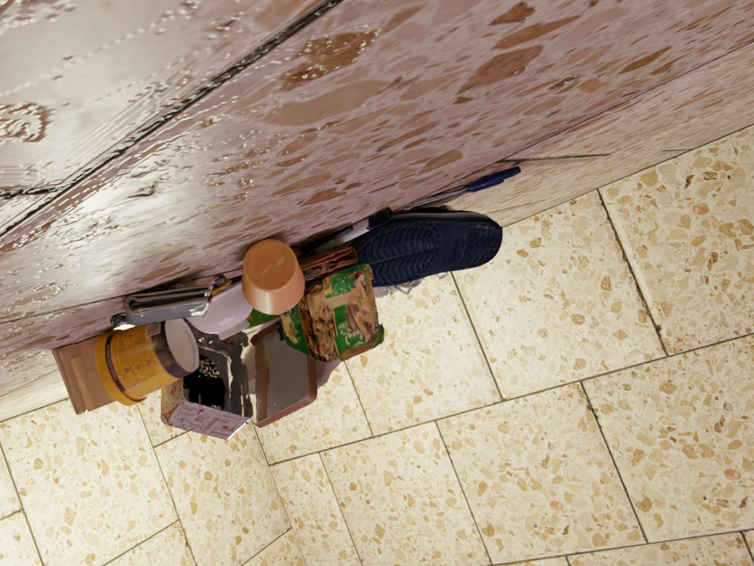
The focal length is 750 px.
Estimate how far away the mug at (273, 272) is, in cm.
87.0
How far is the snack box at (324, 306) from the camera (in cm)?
103.6
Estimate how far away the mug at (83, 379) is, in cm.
114.7
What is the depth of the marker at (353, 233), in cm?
99.7
